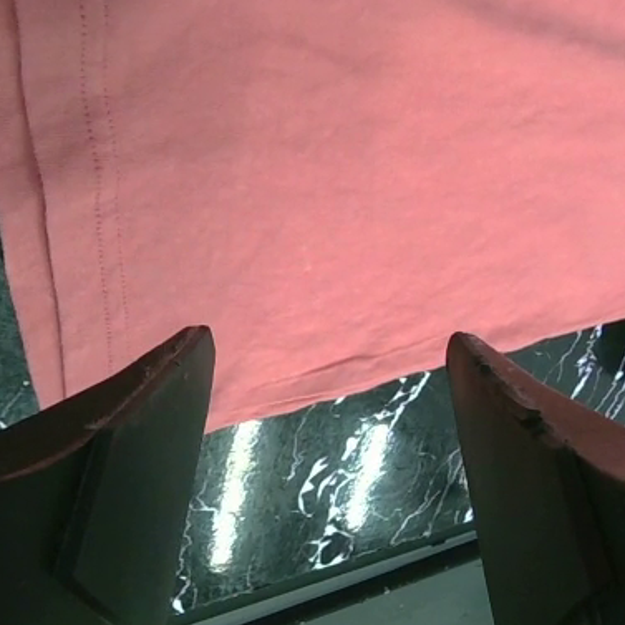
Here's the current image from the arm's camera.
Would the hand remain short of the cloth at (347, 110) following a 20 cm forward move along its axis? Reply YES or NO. NO
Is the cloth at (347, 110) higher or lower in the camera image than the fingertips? higher
